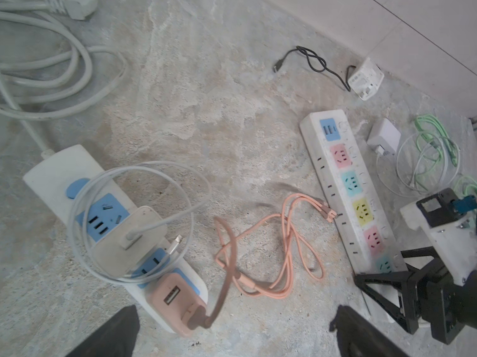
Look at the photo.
Q: From the gripper camera's point of view, where exactly is the white adapter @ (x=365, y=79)? Please answer with x, y, z in cm using the axes x right, y up, z backward.
A: (25.0, 21.1, -41.0)
Q: Assuming the axes x right, y up, z backward, what is the location of the white power strip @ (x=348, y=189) in cm relative to the camera?
A: (17.0, 0.8, -32.0)
